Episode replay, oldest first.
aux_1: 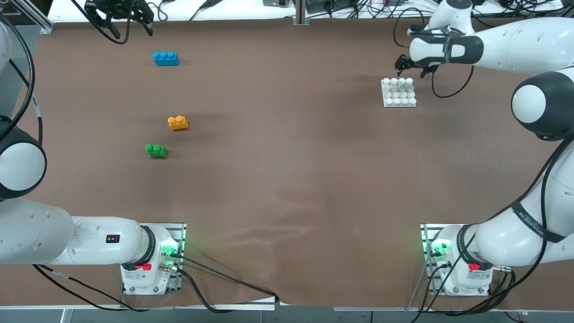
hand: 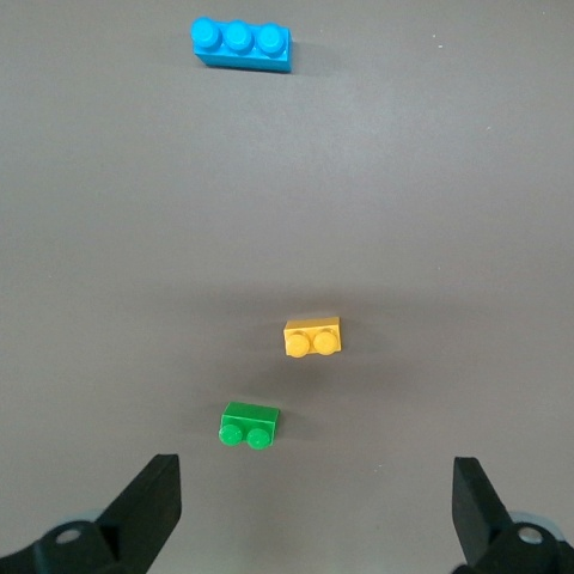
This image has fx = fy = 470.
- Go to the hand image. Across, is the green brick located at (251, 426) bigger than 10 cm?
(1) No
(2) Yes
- 1
